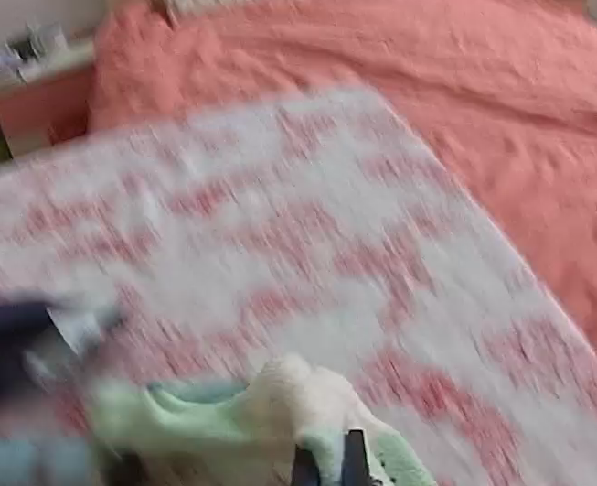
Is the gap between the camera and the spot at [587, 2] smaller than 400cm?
Yes.
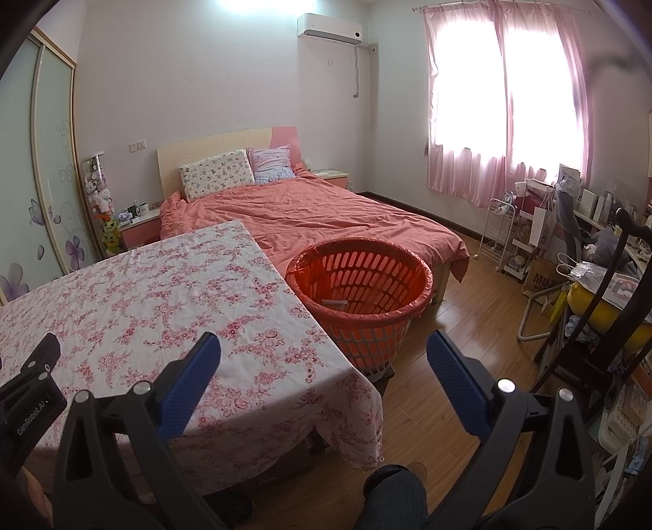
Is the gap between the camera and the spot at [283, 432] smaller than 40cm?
Yes.
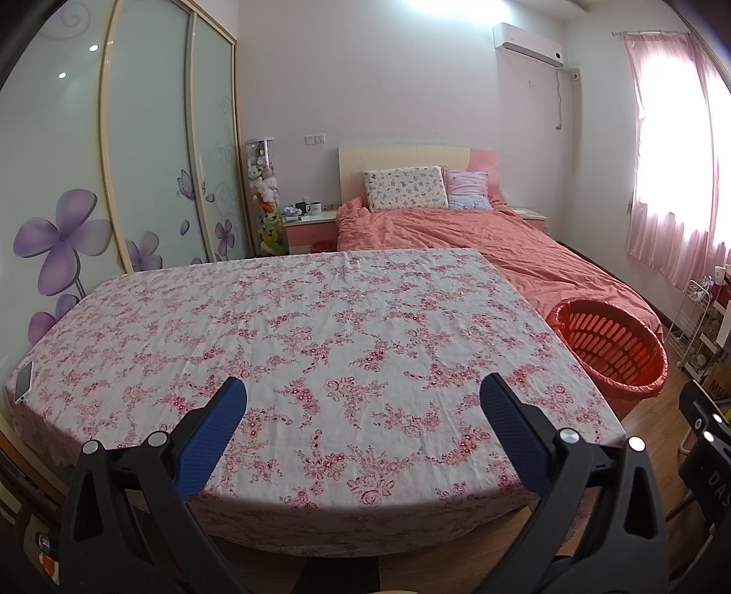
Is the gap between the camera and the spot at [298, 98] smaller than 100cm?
No.
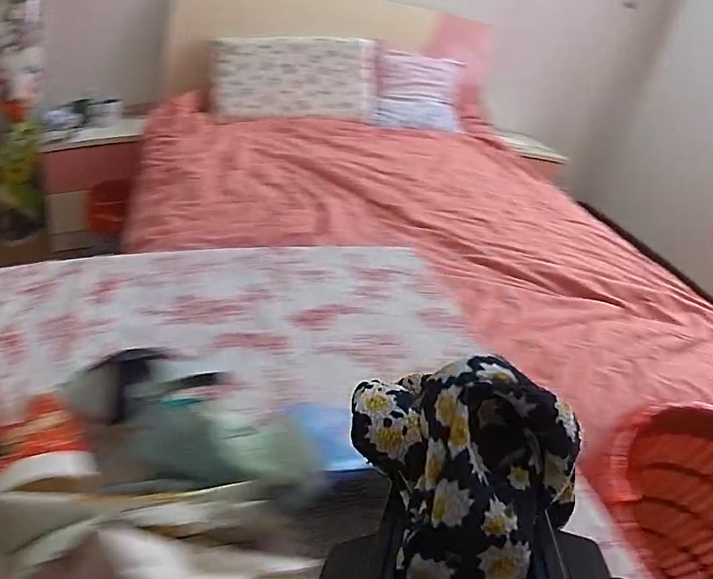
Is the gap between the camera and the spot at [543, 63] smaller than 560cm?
Yes.
